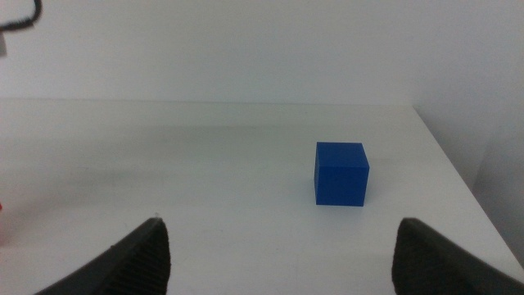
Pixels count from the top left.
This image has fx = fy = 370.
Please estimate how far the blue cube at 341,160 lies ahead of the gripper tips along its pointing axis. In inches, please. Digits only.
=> 9.6
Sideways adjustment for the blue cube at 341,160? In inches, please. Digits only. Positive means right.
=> +2.8
